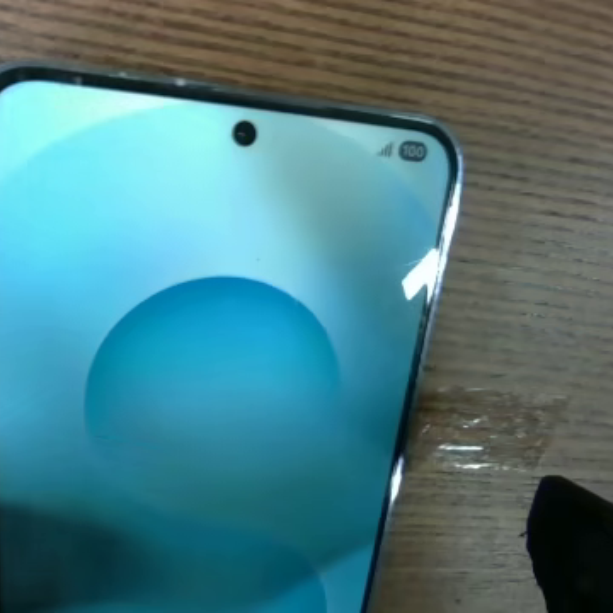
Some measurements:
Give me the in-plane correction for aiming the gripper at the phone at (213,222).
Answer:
1cm to the left; 5cm up.
